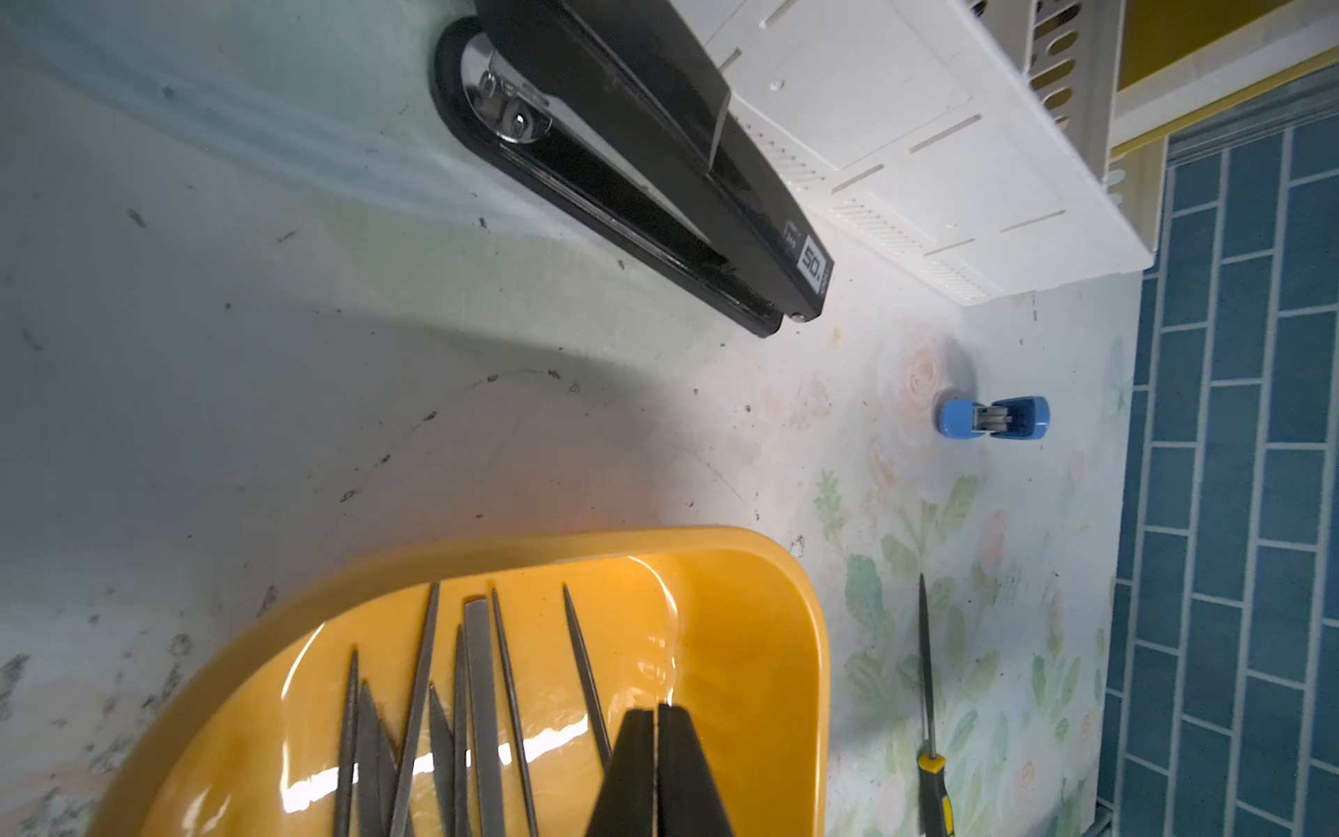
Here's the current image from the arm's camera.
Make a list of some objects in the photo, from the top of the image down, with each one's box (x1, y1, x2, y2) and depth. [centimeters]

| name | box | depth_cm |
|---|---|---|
| black stapler | [430, 0, 833, 337] | 12.0 |
| white plastic basket | [676, 0, 1151, 304] | 17.9 |
| blue staple remover | [939, 396, 1050, 440] | 28.5 |
| yellow plastic tray | [91, 528, 830, 837] | 18.3 |
| screwdriver | [918, 574, 954, 837] | 30.7 |

